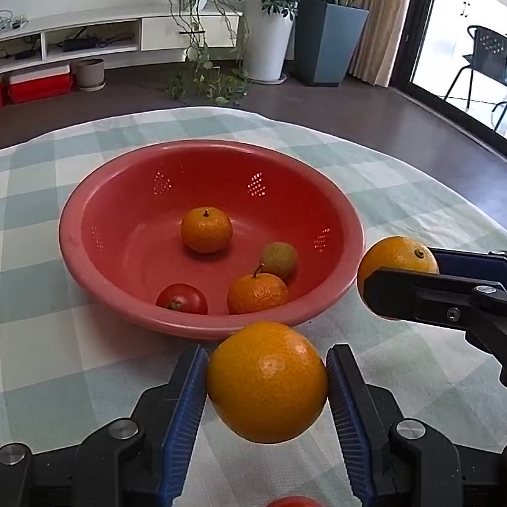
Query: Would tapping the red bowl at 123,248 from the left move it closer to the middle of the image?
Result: yes
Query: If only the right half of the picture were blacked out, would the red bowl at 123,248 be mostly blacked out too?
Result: no
